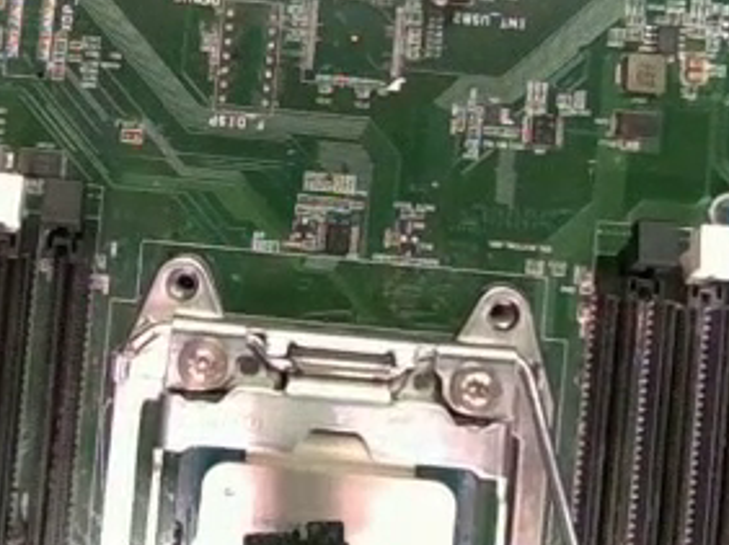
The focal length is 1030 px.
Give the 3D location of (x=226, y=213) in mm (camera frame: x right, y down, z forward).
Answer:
(-24, -10, 178)

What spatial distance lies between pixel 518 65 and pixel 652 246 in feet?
0.13

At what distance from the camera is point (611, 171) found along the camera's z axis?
0.18 meters

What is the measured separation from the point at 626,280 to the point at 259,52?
74 mm

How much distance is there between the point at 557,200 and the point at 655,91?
0.083 ft

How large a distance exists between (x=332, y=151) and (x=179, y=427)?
0.05m

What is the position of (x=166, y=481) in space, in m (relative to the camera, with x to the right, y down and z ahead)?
(-0.034, 0.035, 0.176)

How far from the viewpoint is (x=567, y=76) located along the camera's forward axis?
18.3cm

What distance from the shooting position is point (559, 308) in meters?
0.19

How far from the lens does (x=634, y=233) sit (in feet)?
0.60

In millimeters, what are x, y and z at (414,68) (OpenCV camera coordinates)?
(9, -36, 180)

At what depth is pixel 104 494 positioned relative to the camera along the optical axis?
0.581ft

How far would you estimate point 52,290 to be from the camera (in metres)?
0.17

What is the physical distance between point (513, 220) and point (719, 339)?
4.0 centimetres

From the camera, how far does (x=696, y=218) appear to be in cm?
18.8

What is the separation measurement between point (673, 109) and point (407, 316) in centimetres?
5.9

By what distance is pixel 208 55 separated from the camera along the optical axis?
176 millimetres

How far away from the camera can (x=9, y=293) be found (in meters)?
0.17
